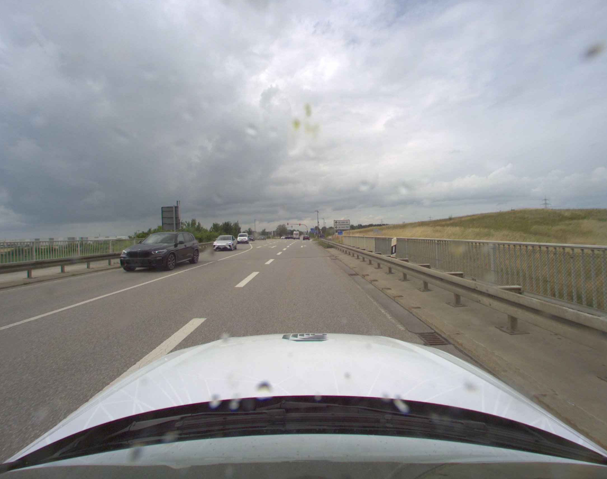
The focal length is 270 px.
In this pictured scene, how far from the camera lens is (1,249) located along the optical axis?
11.3 metres

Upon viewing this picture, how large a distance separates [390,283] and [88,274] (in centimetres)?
1170

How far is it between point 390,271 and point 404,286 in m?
2.15

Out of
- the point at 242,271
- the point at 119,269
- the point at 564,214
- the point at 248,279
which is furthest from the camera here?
the point at 564,214

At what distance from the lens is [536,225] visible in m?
46.7

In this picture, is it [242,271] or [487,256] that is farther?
[242,271]

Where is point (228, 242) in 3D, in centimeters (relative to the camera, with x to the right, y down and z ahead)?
(-731, 24, 2647)

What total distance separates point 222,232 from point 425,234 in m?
50.2

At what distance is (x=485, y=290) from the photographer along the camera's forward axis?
3744mm

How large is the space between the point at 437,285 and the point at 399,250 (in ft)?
18.9

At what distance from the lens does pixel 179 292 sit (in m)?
7.24

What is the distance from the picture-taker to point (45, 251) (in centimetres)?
1319

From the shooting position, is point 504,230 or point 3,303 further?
point 504,230

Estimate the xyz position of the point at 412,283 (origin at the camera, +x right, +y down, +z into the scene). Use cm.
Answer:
(292, 116, 741)

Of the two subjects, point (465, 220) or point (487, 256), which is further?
point (465, 220)

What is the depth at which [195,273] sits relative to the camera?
11045mm

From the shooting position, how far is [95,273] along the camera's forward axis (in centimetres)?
1159

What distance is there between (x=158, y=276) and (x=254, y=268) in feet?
12.7

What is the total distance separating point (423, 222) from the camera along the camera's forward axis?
71.4 m

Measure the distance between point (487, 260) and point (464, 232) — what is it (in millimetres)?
36771

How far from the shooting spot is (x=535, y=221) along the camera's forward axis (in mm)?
50097

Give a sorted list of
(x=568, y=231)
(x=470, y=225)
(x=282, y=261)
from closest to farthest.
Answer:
(x=282, y=261) → (x=568, y=231) → (x=470, y=225)

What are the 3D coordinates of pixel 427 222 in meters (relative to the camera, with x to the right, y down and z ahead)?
(30.47, -4.18, 67.03)
